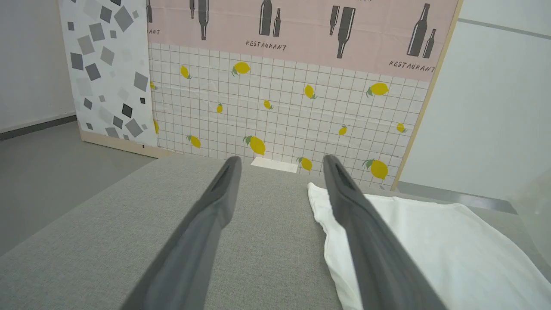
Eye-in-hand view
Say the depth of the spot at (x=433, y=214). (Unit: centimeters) 42.6 centimeters
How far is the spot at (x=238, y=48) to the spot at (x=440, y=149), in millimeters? 1110 millimeters
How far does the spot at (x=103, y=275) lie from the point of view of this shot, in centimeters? 24.7 centimeters
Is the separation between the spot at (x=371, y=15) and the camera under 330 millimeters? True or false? False
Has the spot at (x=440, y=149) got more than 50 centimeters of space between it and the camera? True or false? True
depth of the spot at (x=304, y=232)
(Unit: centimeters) 34.0 centimeters
